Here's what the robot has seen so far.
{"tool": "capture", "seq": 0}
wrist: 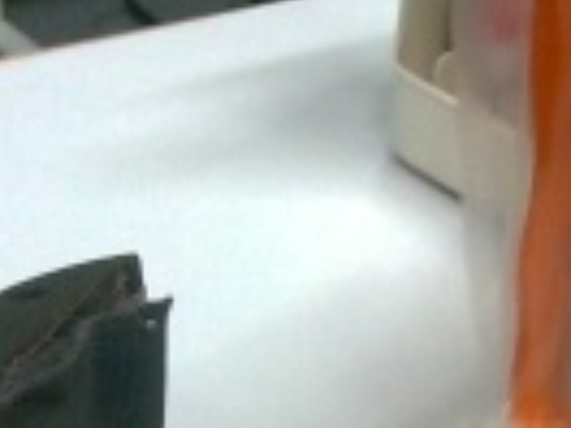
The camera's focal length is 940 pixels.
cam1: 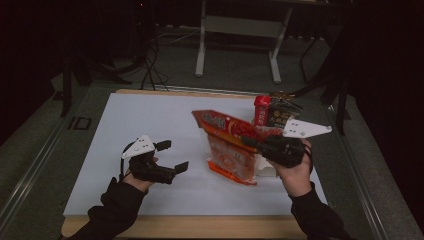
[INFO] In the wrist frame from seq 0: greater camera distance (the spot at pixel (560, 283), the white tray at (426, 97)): The white tray at (426, 97).
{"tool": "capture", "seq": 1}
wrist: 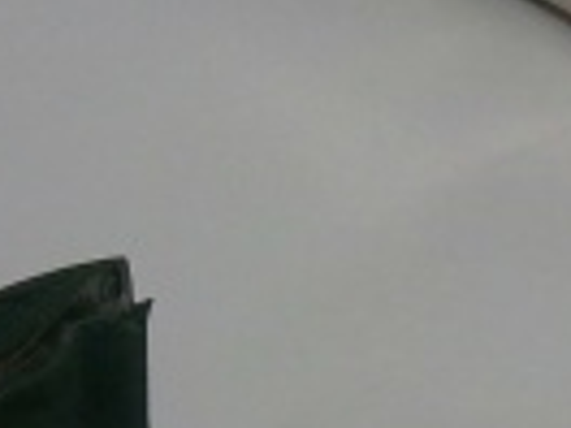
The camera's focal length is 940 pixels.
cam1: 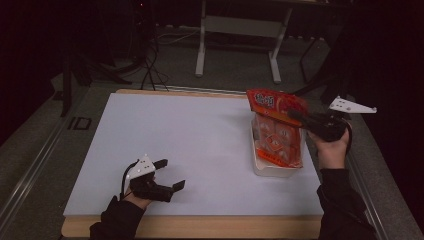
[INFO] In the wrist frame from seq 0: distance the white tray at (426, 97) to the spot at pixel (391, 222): 5.8 centimetres.
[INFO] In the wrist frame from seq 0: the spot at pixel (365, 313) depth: 36.3 centimetres.
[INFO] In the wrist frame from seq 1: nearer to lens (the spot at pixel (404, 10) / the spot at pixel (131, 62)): The spot at pixel (131, 62).
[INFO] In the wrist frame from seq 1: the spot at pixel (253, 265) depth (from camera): 25.2 centimetres.
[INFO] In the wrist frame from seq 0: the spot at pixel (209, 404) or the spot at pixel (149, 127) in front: The spot at pixel (209, 404).
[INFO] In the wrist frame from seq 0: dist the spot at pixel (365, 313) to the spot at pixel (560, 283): 18.1 centimetres.
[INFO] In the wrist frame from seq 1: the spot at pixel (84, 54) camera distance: 32.6 centimetres.
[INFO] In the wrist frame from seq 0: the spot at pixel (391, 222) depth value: 41.8 centimetres.
